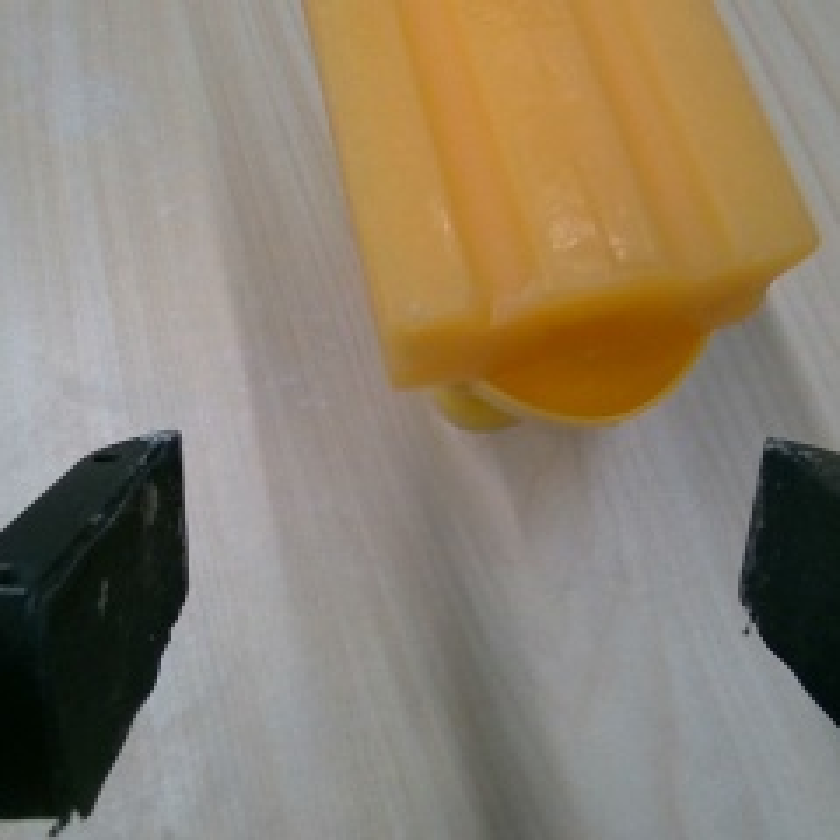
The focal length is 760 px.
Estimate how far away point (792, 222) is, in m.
0.121
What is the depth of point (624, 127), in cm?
12.7
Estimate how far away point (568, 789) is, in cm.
17.3
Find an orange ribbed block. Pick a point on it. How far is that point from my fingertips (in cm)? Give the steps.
Where the fingertips would meet: pixel (451, 463), depth ≈ 11.2 cm
Orange ribbed block: pixel (586, 225), depth ≈ 12.0 cm
Ahead = object depth - fingertip depth = 12.0 - 11.2 = 0.8 cm
Right of the fingertips ≈ 2.2 cm
Down from the fingertips ≈ -3.7 cm
Distance = √(ahead² + right² + down²) = √(0.8² + 2.2² + (-3.7)²) = 4.4 cm
